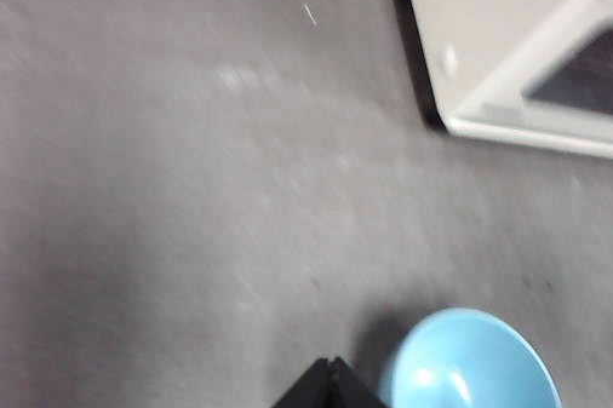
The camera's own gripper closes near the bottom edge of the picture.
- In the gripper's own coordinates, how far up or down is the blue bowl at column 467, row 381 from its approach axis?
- 13.4 cm down
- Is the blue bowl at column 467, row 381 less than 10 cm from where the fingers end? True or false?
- False
